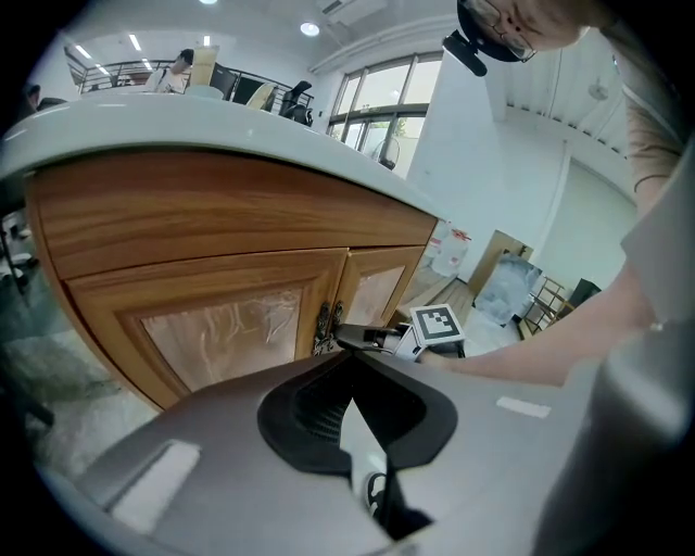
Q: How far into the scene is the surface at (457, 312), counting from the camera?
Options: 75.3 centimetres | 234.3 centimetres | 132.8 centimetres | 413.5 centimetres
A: 132.8 centimetres
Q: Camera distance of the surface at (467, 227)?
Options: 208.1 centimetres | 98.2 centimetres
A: 208.1 centimetres
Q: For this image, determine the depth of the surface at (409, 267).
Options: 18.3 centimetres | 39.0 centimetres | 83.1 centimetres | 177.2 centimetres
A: 39.0 centimetres
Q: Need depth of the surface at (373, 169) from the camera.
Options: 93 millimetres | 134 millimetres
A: 134 millimetres
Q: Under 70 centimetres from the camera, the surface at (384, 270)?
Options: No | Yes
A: Yes
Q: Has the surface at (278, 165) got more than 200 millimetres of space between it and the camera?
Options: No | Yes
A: No
